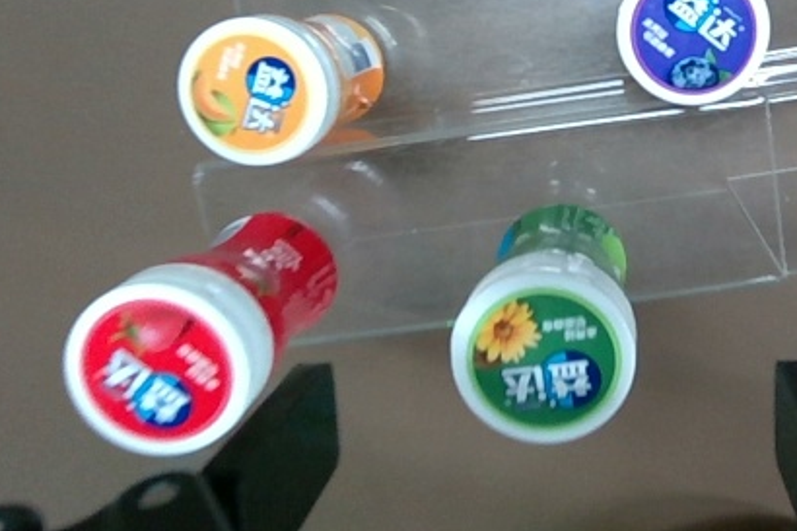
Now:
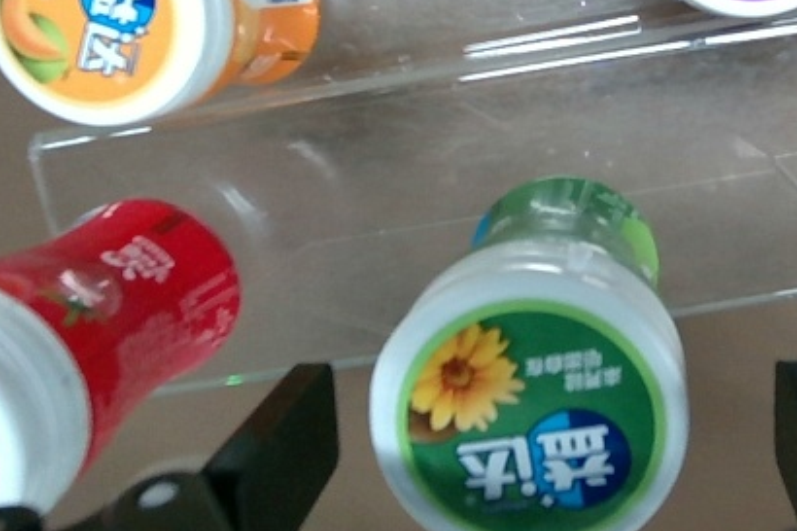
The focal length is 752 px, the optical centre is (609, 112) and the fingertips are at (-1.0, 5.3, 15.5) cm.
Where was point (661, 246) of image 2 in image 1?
[629, 252]
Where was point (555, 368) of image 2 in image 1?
[559, 327]
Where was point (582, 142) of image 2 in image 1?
[575, 176]
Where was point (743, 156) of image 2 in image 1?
[686, 192]
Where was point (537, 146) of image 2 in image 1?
[544, 179]
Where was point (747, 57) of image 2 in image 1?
[690, 126]
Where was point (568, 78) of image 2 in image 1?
[566, 136]
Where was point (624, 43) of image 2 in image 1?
[607, 112]
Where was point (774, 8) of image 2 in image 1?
[705, 100]
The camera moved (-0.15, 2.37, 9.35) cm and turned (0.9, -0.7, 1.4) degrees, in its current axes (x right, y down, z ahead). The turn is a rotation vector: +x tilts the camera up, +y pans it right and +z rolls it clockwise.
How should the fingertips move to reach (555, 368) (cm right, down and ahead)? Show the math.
Match in image 1: (559, 327)
Lens distortion: small
With the camera's turn undone = (559, 327) rotated by (-0.9, 0.7, -1.4) degrees = (573, 341)
Disparity in y = 341 - 368 = -27 px
Pixels from centre = 341 - 112 = 229 px
Depth = (focal length * move down - pixels from centre * move ahead) / disparity = (752 * 2.37 - 229 * 9.35) / (-27) = (1782.24 - 2141.15) / (-27) = -358.91 / (-27) = 13.3 cm
Right of the camera = (x - centre x) * depth / focal length = (555 - 609) * 13.3 / 752 = -1.0 cm
Down from the camera = (y - centre y) * depth / focal length = (368 - 112) * 13.3 / 752 = 4.5 cm
From the fingertips = (right, down, depth) - fingertips = (-1.0, 4.5, 13.3) - (-1.0, 5.3, 15.5) = (0.0, -0.8, -2.2) cm
Is that point where the fingertips would close? maybe
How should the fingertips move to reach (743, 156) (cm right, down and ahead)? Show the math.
Match in image 1: (686, 192)
Lens distortion: small
With the camera's turn undone = (686, 192) rotated by (-0.9, 0.7, -1.4) degrees = (698, 202)
Disparity in y = 202 - 156 = 46 px
Pixels from centre = 202 - 112 = 90 px
Depth = (focal length * move down - pixels from centre * move ahead) / disparity = (752 * 2.37 - 90 * 9.35) / 46 = (1782.24 - 841.5) / 46 = 940.74 / 46 = 20.5 cm
Right of the camera = (x - centre x) * depth / focal length = (743 - 609) * 20.5 / 752 = 3.7 cm
Down from the camera = (y - centre y) * depth / focal length = (156 - 112) * 20.5 / 752 = 1.2 cm
From the fingertips = (right, down, depth) - fingertips = (3.7, 1.2, 20.5) - (-1.0, 5.3, 15.5) = (4.7, -4.1, 5.0) cm
Is that point where the fingertips would close? no
